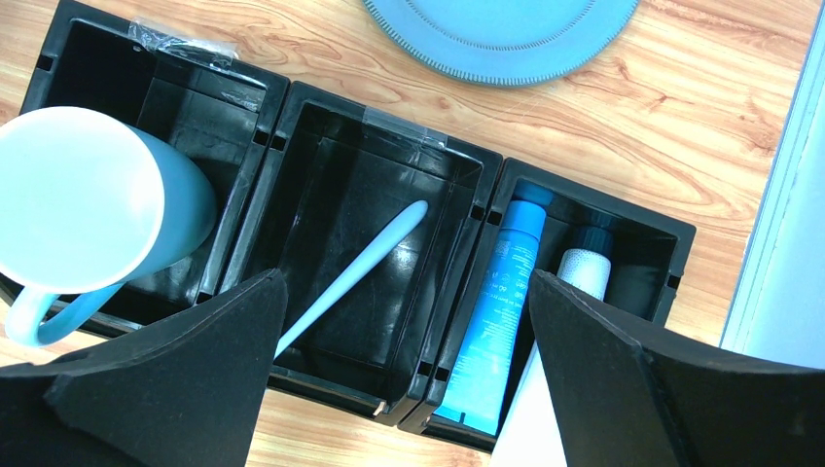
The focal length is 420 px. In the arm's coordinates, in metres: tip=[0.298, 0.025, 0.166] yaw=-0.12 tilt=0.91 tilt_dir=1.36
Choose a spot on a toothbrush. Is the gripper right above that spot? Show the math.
Toothbrush: pixel (402, 224)
Going straight down, the gripper lands at: (380, 264)
Offset right in the picture: about 0.015 m
Offset up in the picture: about 0.026 m
Picture right, in the arm's axes = (cos(yaw), sin(yaw)) = (cos(-0.12), sin(-0.12)) = (0.993, -0.120)
Picture up, in the arm's axes = (-sin(yaw), cos(yaw)) = (0.120, 0.993)
Move = offset right * picture right + offset up * picture up = 0.015 * (0.993, -0.120) + 0.026 * (0.120, 0.993) = (0.018, 0.024) m
New position = tip + move = (0.298, 0.025) + (0.018, 0.024) = (0.316, 0.049) m
Distance to move = sqrt(0.018^2 + 0.024^2) = 0.030 m
Lined up (within 0.02 m)? 0.030 >= 0.02, so no
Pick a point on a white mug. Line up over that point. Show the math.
White mug: pixel (110, 211)
Going straight down, the gripper lands at: (380, 264)
Offset right in the picture: about -0.125 m
Offset up in the picture: about 0.029 m
Picture right, in the arm's axes = (cos(yaw), sin(yaw)) = (cos(-0.12), sin(-0.12)) = (0.993, -0.120)
Picture up, in the arm's axes = (-sin(yaw), cos(yaw)) = (0.120, 0.993)
Move = offset right * picture right + offset up * picture up = -0.125 * (0.993, -0.120) + 0.029 * (0.120, 0.993) = (-0.121, 0.044) m
New position = tip + move = (0.298, 0.025) + (-0.121, 0.044) = (0.177, 0.069) m
Distance to move = sqrt((-0.121)^2 + 0.044^2) = 0.129 m
Already lined up (within 0.02 m)? 0.129 >= 0.02, so no
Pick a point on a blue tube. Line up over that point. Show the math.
Blue tube: pixel (474, 398)
Going straight down, the gripper lands at: (380, 264)
Offset right in the picture: about 0.057 m
Offset up in the picture: about -0.084 m
Picture right, in the arm's axes = (cos(yaw), sin(yaw)) = (cos(-0.12), sin(-0.12)) = (0.993, -0.120)
Picture up, in the arm's axes = (-sin(yaw), cos(yaw)) = (0.120, 0.993)
Move = offset right * picture right + offset up * picture up = 0.057 * (0.993, -0.120) + (-0.084) * (0.120, 0.993) = (0.047, -0.090) m
New position = tip + move = (0.298, 0.025) + (0.047, -0.090) = (0.345, -0.065) m
Distance to move = sqrt(0.047^2 + (-0.090)^2) = 0.102 m
Already lined up (within 0.02 m)? 0.102 >= 0.02, so no
